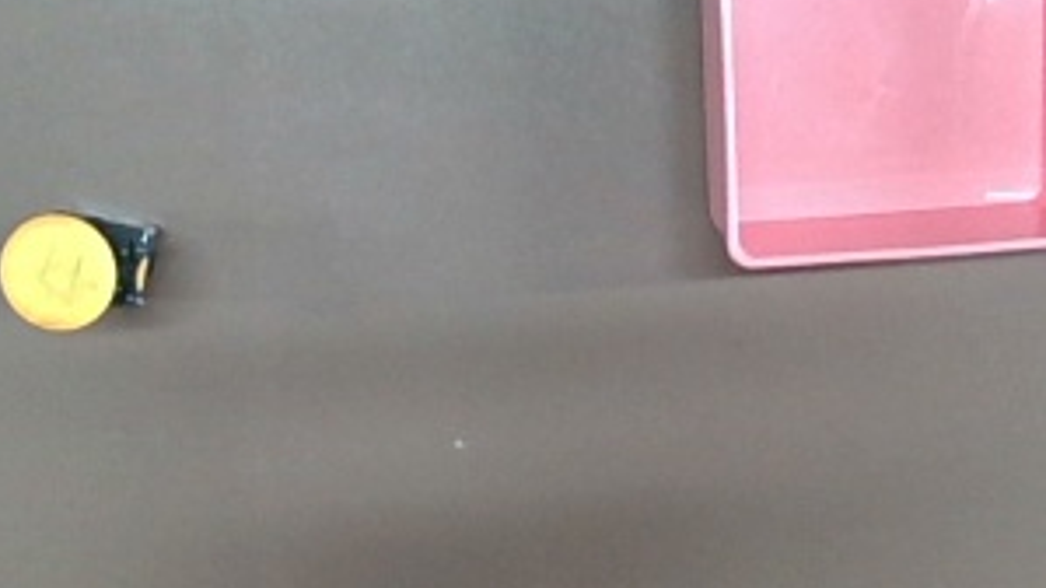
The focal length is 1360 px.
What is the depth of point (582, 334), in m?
0.534
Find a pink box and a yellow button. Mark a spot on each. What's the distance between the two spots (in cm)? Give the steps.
Pink box: pixel (928, 85), depth: about 51.3 cm
Yellow button: pixel (57, 260), depth: about 45.1 cm
Gap in the image plane: about 32.2 cm
Depth gap = 51.3 - 45.1 = 6.2 cm
Total distance = sqrt(gap in the image plane^2 + depth gap^2) = sqrt(32.2^2 + 6.2^2) = 32.8 cm
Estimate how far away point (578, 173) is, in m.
0.522
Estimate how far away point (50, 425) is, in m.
0.541
